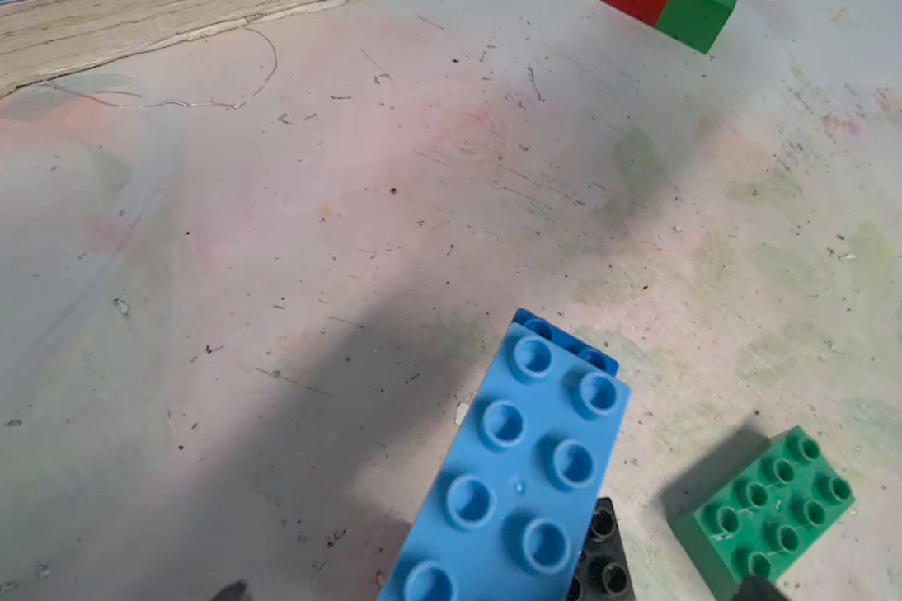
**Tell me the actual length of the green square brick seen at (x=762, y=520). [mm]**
66 millimeters

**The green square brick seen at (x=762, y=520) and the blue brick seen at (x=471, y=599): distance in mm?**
148 millimeters

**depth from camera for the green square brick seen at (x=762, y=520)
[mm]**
201 millimeters

